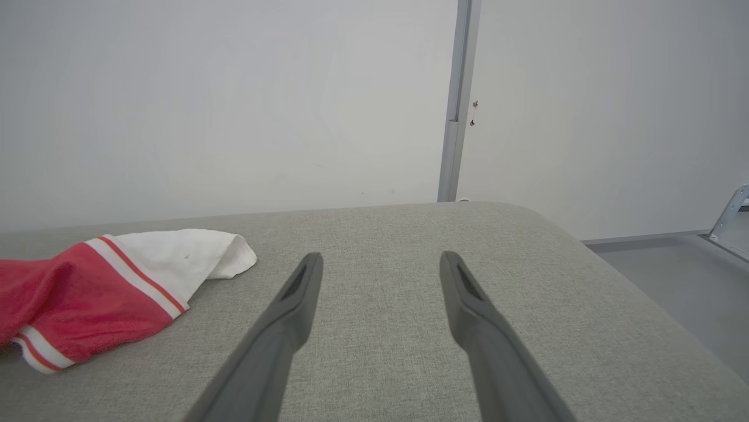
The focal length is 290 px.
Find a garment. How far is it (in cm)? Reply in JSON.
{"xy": [89, 299], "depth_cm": 19.7}
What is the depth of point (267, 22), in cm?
45.0
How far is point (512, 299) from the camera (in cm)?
26.8
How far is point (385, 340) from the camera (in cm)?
22.5
